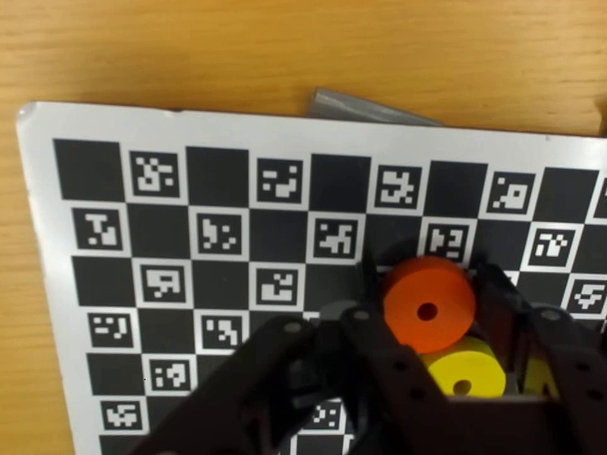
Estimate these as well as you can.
Q1. distance camera point (467,229)
Give it in cm. Tell me briefly.
A1. I'd say 16.1 centimetres.

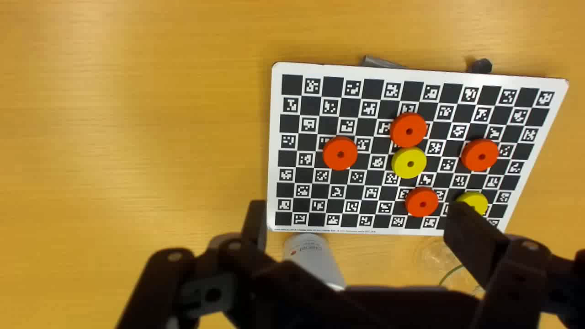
Q2. distance camera point (39,235)
Give it in cm. Tell me briefly.
A2. I'd say 40.2 centimetres.

